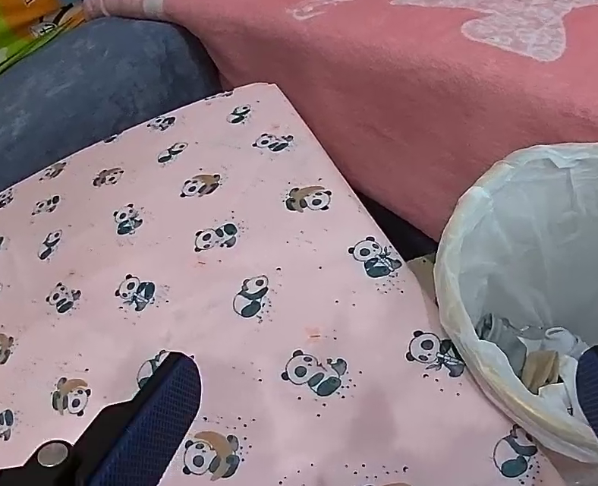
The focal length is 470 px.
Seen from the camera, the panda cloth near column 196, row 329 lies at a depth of 30 cm.
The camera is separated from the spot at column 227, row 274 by 32 cm.
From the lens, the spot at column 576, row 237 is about 36 cm away.
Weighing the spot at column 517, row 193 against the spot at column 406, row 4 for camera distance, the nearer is the spot at column 517, row 193.
